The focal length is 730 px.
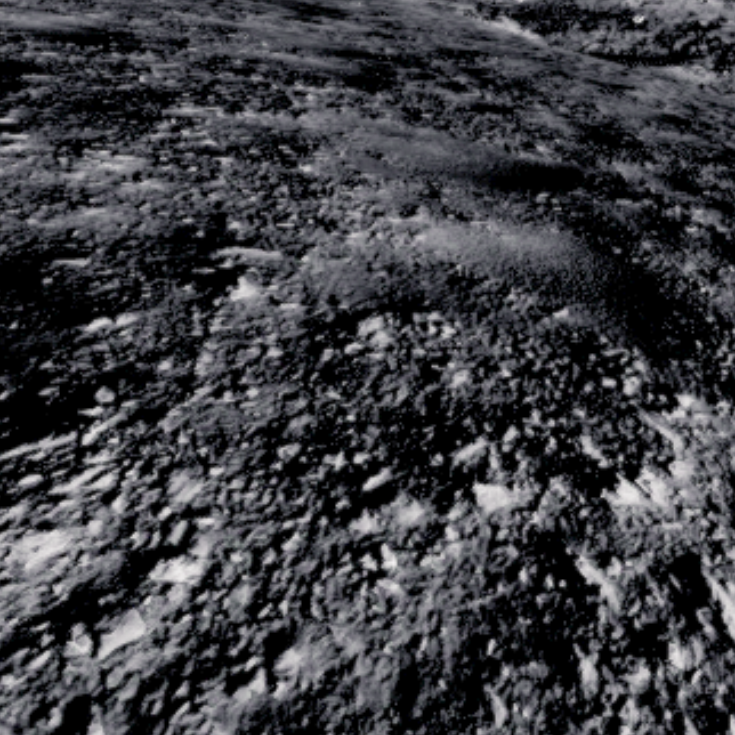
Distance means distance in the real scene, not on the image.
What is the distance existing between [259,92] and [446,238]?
90.3 inches

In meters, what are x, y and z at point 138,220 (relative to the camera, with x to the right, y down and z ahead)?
(-0.67, -0.44, 2.18)

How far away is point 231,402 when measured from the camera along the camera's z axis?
4.88ft

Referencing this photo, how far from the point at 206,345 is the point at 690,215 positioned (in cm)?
329

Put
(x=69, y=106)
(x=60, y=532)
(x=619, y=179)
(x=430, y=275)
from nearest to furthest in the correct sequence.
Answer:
1. (x=60, y=532)
2. (x=430, y=275)
3. (x=69, y=106)
4. (x=619, y=179)

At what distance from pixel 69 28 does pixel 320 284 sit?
158 inches

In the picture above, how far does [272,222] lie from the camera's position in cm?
241

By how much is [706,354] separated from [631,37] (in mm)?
25007

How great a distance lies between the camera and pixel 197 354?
161cm

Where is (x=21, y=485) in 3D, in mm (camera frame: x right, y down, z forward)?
(-507, 161, 1201)

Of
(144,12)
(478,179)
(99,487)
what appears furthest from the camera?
(144,12)

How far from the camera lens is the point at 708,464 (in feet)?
5.40

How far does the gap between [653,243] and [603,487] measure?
2122 mm

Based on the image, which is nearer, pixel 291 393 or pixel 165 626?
pixel 165 626

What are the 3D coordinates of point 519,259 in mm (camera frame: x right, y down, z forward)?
(563, -406, 2629)

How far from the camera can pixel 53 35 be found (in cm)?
454

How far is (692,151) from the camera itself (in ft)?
21.4

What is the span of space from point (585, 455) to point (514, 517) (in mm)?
308

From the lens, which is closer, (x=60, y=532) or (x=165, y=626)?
(x=165, y=626)

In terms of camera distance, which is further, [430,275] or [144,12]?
[144,12]

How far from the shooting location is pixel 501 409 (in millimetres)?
1669

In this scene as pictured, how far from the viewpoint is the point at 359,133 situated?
13.0 ft

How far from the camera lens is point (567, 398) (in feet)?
5.84
